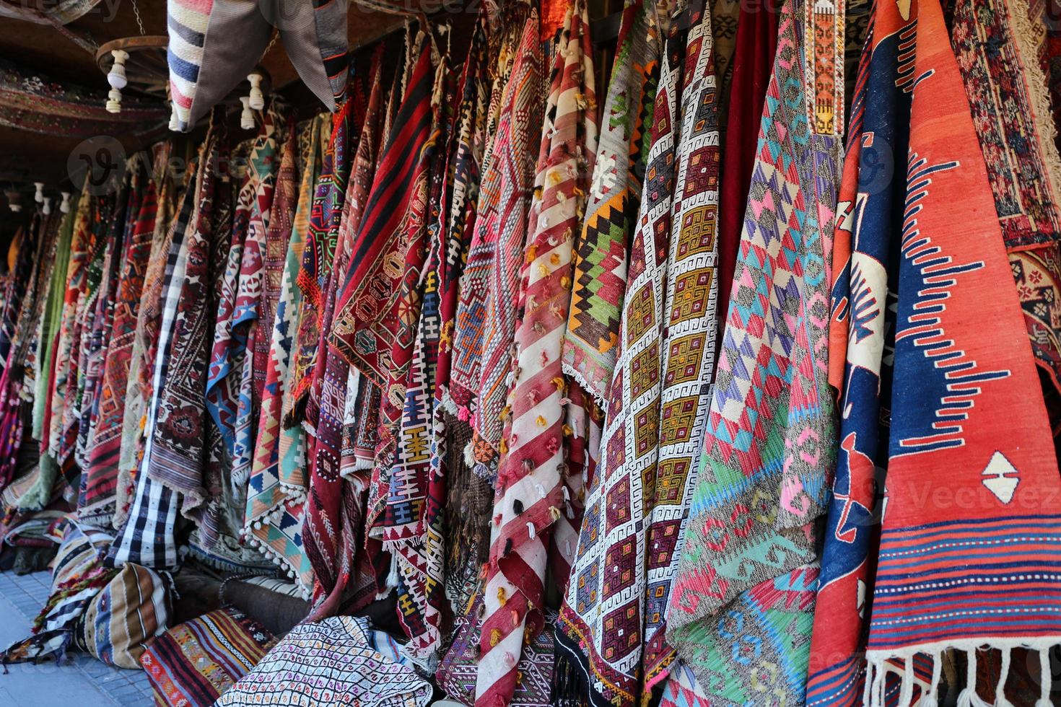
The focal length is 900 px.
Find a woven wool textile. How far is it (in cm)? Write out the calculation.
Position in the image: (416, 410)
Opposite edges: (412, 656), (446, 54)
Size in the image = sqrt((446 - 412)^2 + (656 - 54)^2) = 603 px
True size: about 165.9 cm
Depth = focal length * true size / size in the image = 900 * 165.9 / 603 = 247.6 cm
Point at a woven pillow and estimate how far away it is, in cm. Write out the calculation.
Position in the image: (124, 617)
Opposite edges: (97, 657), (155, 573)
Size in the image = sqrt((155 - 97)^2 + (657 - 573)^2) = 102 px
True size: about 35.1 cm
Depth = focal length * true size / size in the image = 900 * 35.1 / 102 = 309.7 cm
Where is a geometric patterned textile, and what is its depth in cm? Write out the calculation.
Position in the image: (336, 395)
Opposite edges: (320, 616), (379, 52)
Size in the image = sqrt((379 - 320)^2 + (616 - 52)^2) = 567 px
True size: about 171.3 cm
Depth = focal length * true size / size in the image = 900 * 171.3 / 567 = 271.9 cm
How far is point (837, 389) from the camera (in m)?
1.657
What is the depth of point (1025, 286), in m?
1.564
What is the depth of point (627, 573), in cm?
184.3
